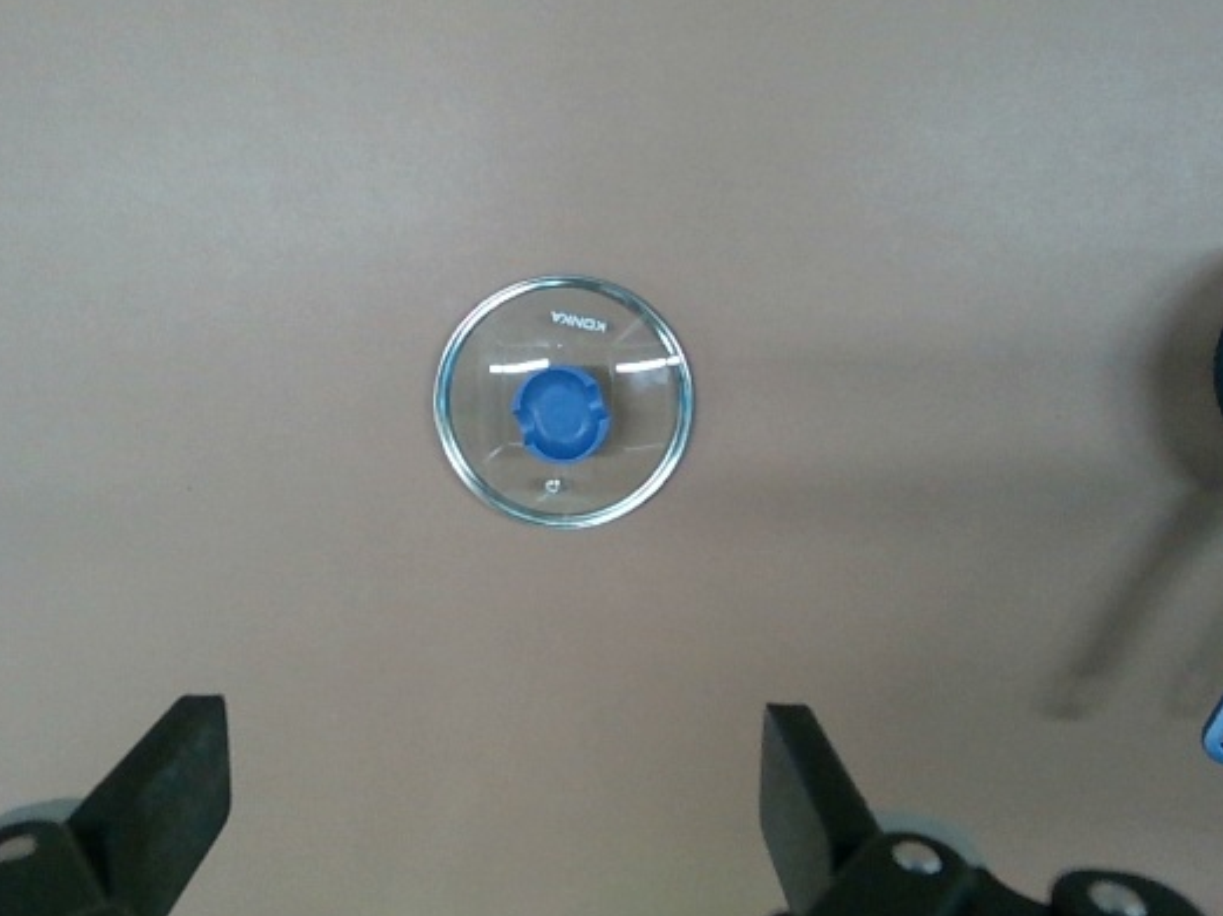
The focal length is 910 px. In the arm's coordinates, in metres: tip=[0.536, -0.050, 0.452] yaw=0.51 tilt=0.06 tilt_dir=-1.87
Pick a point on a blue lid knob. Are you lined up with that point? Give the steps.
Blue lid knob: pixel (558, 408)
Spot straight below the gripper: (563, 430)
Error right in the picture ≈ -0.003 m
Error up in the picture ≈ 0.013 m
Picture right, in the arm's axes = (cos(yaw), sin(yaw)) = (cos(0.51), sin(0.51)) = (0.873, 0.488)
Picture up, in the arm's axes = (-sin(yaw), cos(yaw)) = (-0.488, 0.873)
Move = error right × picture right + error up × picture up = -0.003 × (0.873, 0.488) + 0.013 × (-0.488, 0.873) = (-0.009, 0.010) m
New position = tip + move = (0.536, -0.050) + (-0.009, 0.010) = (0.527, -0.040) m
Length of the move = √((-0.009)² + 0.010²) = 0.013 m
Lined up (within 0.02 m)? 0.013 < 0.02, so yes
